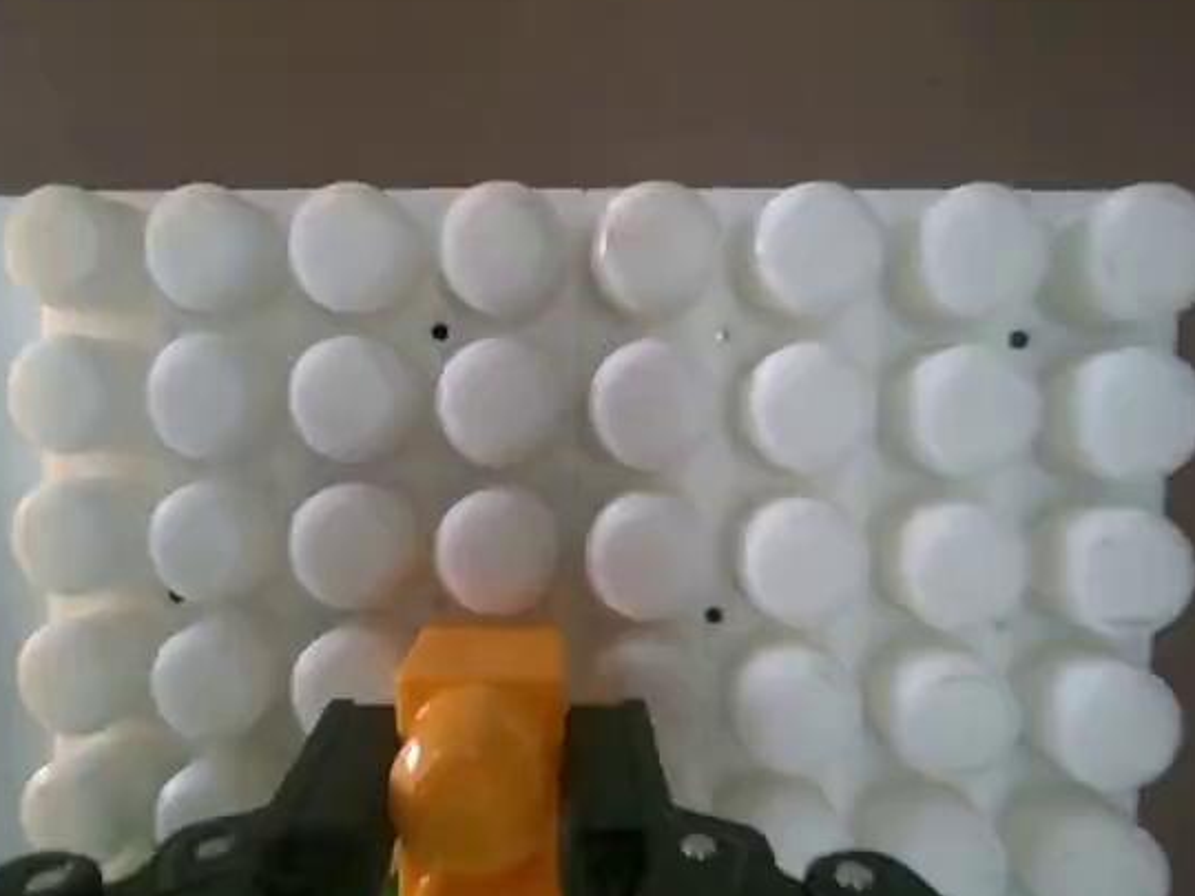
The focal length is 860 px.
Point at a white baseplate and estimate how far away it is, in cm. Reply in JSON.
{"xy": [824, 452], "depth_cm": 17.3}
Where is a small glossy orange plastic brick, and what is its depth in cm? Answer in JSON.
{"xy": [474, 784], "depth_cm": 11.7}
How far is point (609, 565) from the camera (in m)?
0.18
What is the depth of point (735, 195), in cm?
18.0
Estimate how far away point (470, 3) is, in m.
0.20
